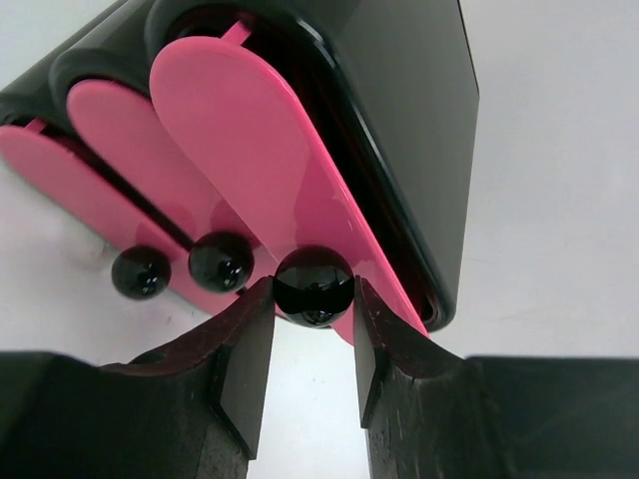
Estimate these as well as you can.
Query: hey which is further back, the pink drawer near (x=251, y=161) or the surface at (x=518, y=34)
Result: The surface at (x=518, y=34).
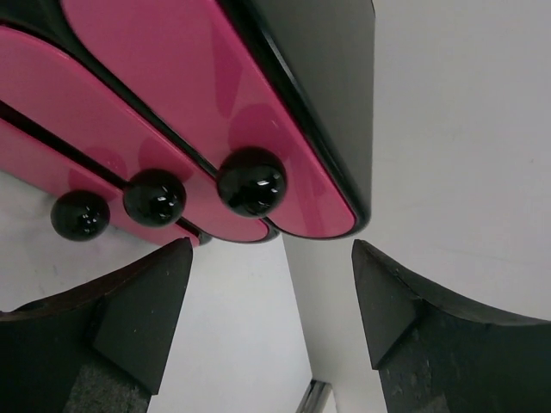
Query: hey which is further back, the surface at (x=265, y=28) or the surface at (x=266, y=326)
Result: The surface at (x=266, y=326).
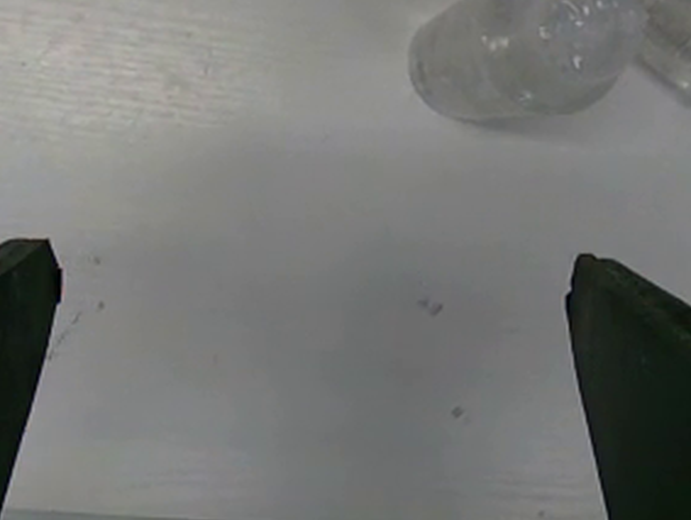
Query: hey which is further back, the surface at (x=272, y=98) or the rounded vial near (x=523, y=45)
Result: The surface at (x=272, y=98).
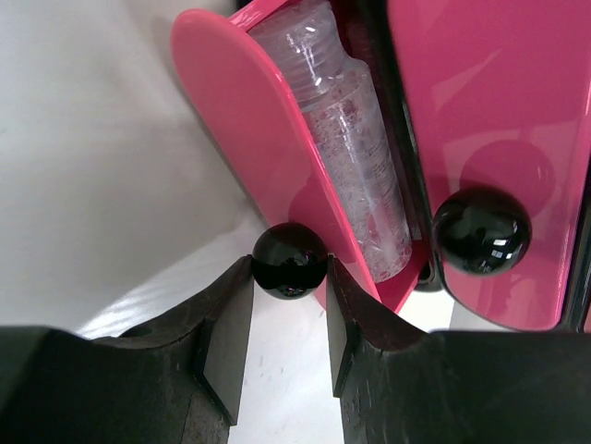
Query: hey which is further back, the surface at (x=267, y=376) or the surface at (x=263, y=197)
Result: The surface at (x=267, y=376).
